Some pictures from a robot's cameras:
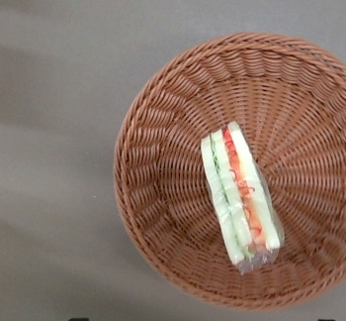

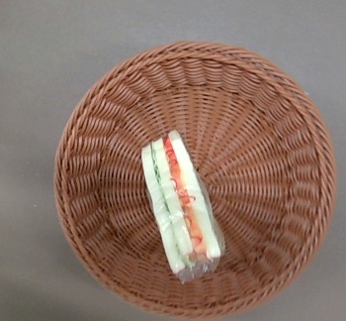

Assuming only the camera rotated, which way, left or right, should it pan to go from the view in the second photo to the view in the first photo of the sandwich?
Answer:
Left
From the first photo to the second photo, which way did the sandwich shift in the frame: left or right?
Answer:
Left
